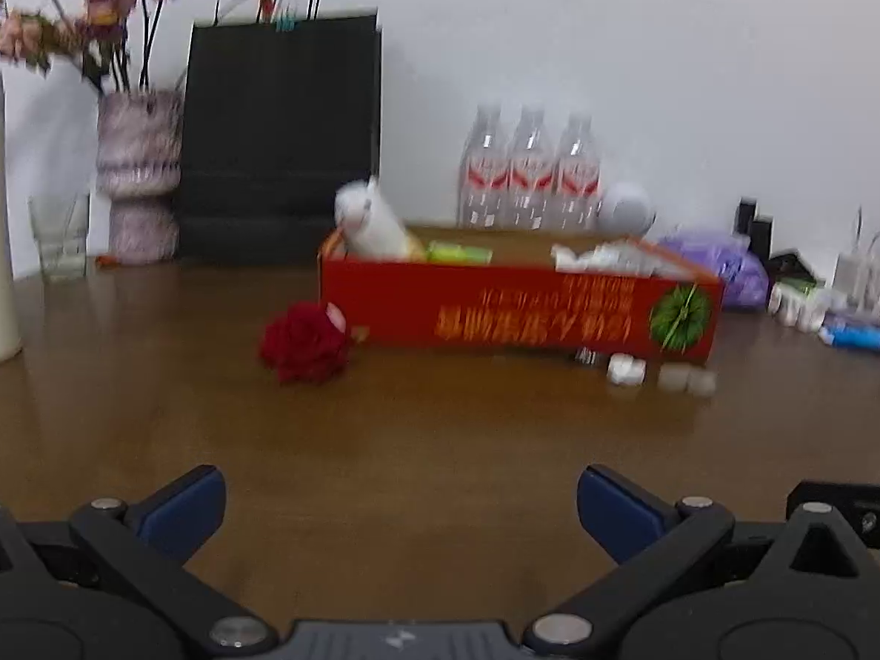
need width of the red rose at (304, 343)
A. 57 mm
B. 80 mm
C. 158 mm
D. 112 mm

A

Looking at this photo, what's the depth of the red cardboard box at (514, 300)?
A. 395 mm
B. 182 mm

A

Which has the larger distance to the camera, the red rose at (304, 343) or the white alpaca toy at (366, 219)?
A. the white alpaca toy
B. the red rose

A

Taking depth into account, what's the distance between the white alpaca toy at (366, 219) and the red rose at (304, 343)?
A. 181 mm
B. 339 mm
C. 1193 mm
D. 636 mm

A

